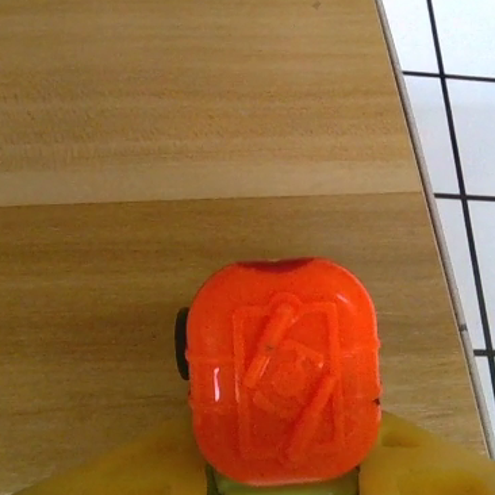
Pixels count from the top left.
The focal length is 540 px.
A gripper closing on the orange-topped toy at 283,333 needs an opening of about 2.2 centimeters.
